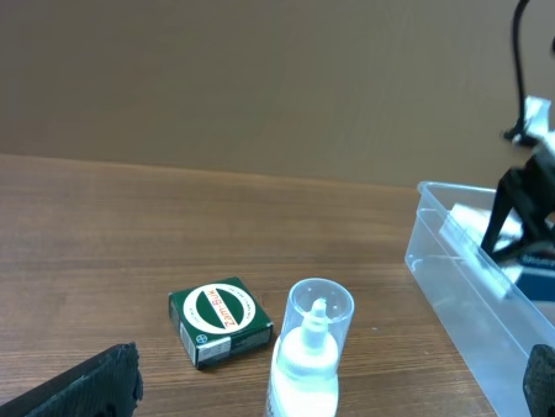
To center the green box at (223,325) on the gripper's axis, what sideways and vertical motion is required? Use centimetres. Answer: left: 8.5 cm, down: 13.4 cm
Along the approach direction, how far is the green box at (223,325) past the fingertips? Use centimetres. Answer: 17.1 cm
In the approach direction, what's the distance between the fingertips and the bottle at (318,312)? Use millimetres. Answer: 71 mm
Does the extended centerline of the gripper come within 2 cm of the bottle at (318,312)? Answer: no
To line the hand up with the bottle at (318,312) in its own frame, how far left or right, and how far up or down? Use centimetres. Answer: left: 0.6 cm, down: 4.1 cm
